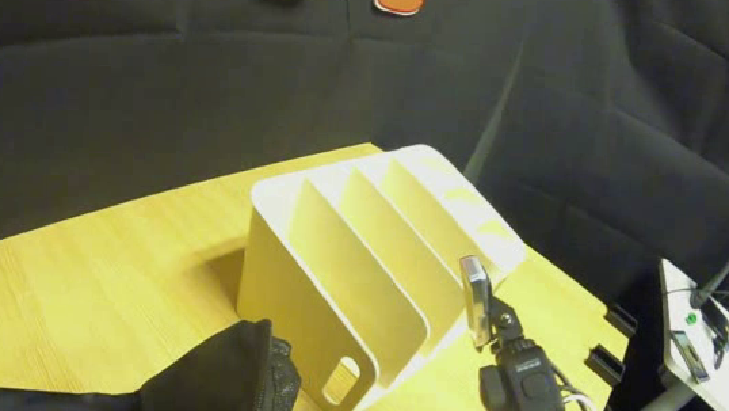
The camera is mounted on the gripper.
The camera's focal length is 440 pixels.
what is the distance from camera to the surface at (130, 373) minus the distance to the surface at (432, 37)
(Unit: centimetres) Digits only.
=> -50.3
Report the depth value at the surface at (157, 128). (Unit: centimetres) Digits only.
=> 57.4
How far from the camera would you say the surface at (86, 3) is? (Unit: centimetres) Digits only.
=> 35.5
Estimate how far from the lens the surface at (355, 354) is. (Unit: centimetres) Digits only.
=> 39.4
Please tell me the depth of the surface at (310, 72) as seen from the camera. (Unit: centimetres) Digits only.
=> 73.0
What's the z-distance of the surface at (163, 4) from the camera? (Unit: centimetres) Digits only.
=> 43.0
